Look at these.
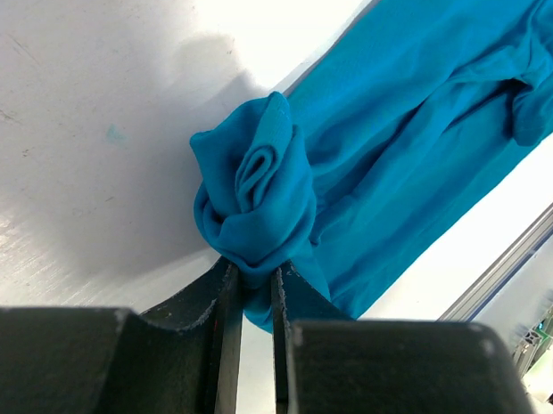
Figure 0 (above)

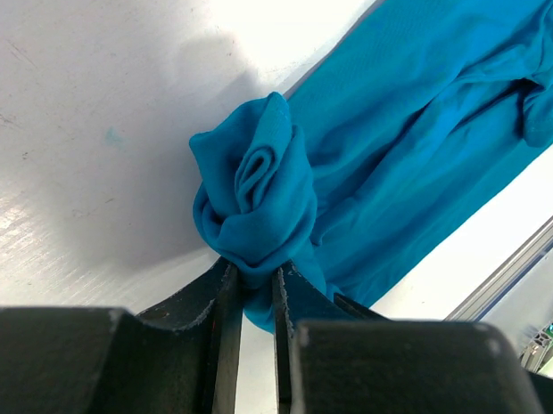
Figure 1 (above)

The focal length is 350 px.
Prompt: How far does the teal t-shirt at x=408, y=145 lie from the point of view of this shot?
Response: Roughly 0.174 meters

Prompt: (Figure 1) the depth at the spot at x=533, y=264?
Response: Roughly 0.468 meters

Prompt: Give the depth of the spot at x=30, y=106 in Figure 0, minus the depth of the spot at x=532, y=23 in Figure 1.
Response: -0.093 meters

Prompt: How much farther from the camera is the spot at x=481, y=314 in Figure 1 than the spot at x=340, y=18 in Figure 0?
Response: 0.308 meters

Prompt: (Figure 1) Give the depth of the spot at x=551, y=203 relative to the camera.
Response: Roughly 0.388 meters

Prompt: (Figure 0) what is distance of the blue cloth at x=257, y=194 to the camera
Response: Roughly 0.115 meters

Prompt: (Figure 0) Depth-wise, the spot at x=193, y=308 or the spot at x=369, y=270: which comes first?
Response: The spot at x=193, y=308

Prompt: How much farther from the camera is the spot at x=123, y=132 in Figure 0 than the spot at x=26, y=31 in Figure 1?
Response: 0.023 meters

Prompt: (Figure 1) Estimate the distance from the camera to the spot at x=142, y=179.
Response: Roughly 0.122 meters

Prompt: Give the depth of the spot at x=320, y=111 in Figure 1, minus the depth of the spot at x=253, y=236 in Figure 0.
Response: 0.028 meters

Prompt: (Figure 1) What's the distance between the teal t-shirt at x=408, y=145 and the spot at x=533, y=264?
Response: Roughly 0.421 meters

